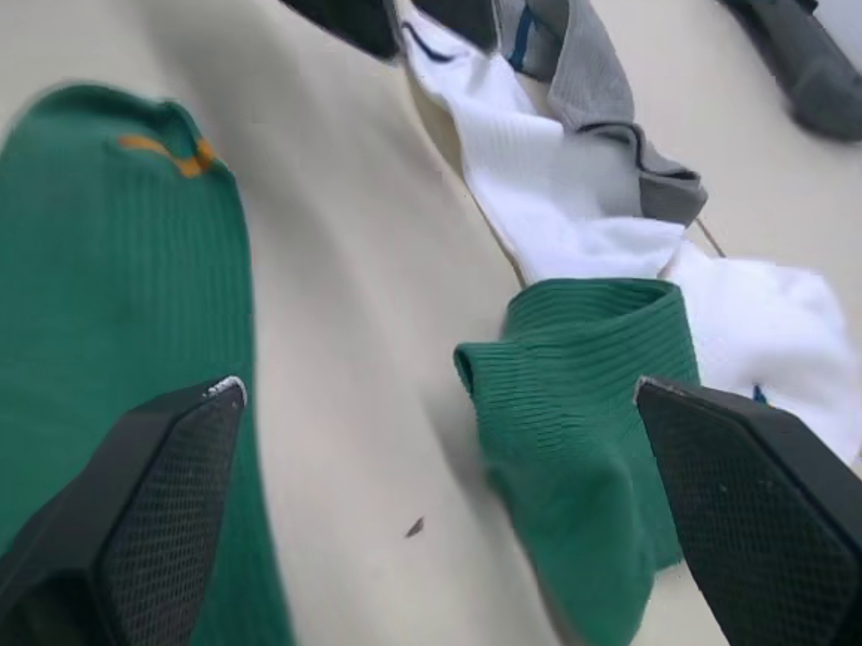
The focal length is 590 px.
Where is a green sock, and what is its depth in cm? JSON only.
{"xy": [567, 456], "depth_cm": 15.9}
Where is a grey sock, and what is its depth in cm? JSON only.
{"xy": [584, 88], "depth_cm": 28.6}
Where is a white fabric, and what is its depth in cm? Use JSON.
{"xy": [767, 323], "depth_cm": 26.2}
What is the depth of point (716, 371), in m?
0.237
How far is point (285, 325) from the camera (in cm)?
18.4
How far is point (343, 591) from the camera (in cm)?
15.0
